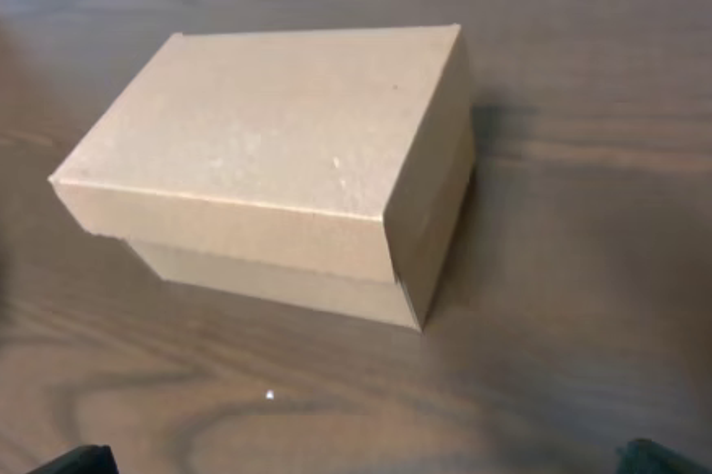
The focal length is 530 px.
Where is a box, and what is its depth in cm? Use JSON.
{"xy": [272, 162], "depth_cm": 24.6}
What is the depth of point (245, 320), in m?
0.334
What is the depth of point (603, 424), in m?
0.248
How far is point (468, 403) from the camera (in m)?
0.269
